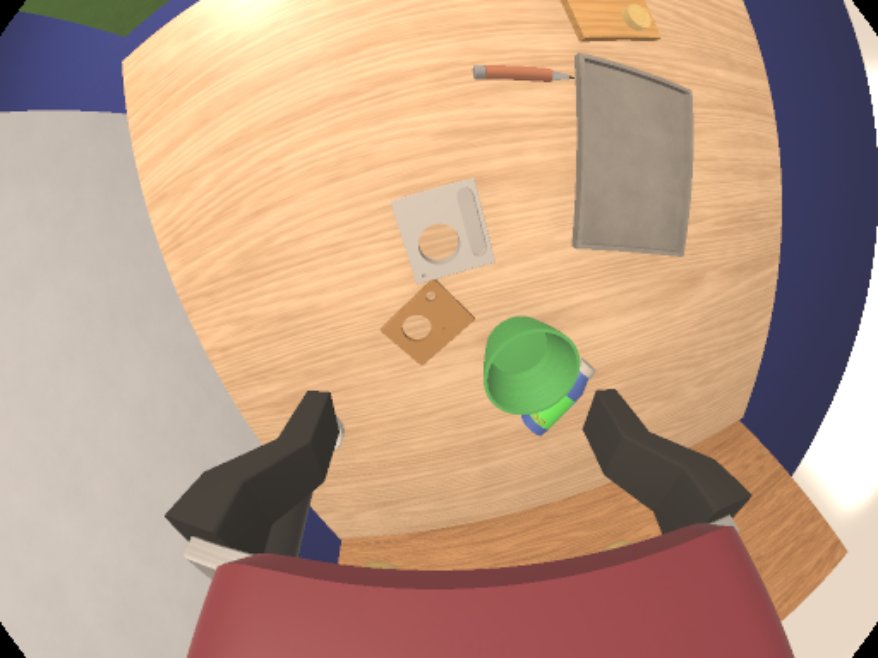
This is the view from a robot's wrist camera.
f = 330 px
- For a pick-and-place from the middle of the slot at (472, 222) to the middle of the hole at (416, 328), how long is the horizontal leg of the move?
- approx. 15.0cm
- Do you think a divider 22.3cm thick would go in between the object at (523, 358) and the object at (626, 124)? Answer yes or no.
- no
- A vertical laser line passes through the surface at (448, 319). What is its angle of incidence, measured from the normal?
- approx. 1 deg
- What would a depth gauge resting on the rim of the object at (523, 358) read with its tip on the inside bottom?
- approx. 7.0cm
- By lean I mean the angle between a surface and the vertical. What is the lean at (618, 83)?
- approx. 90 deg
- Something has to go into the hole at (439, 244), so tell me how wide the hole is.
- approx. 4.7cm
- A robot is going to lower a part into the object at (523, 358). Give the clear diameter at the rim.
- approx. 11.4cm
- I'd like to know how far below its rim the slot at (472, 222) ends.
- approx. 0.8cm
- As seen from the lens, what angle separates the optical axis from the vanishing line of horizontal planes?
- approx. 65 deg
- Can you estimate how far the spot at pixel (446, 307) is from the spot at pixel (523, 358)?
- approx. 13.6cm
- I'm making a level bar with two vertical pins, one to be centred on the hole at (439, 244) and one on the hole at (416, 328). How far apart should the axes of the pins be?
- approx. 11.3cm
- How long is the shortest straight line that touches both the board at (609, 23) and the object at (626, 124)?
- approx. 2.4cm
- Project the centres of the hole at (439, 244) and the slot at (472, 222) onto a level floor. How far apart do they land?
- approx. 4.4cm
